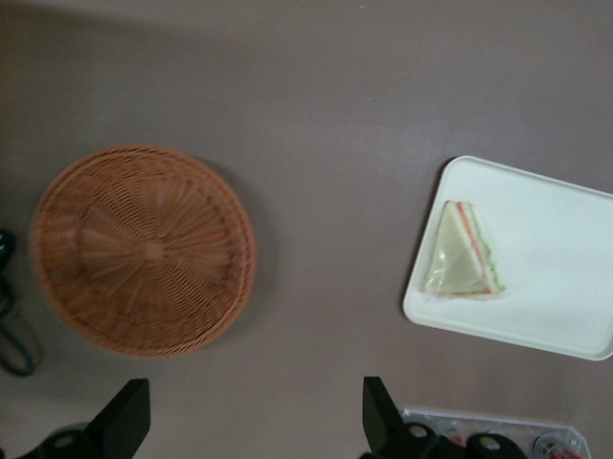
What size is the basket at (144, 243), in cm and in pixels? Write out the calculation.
True size ≈ 28.9 cm
Edges: (31, 251), (255, 251)
Size in pixels = 255 − 31 = 224 px
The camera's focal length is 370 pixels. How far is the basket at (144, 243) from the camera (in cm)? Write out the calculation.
Distance from the camera = focal length × true size ÷ size in pixels = 370 × 28.9 ÷ 224 = 47.7 cm
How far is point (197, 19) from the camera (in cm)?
49.1
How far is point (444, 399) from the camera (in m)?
0.618
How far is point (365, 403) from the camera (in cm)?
14.2
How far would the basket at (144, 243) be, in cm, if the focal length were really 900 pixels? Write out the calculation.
Distance from the camera = focal length × true size ÷ size in pixels = 900 × 28.9 ÷ 224 = 116.1 cm
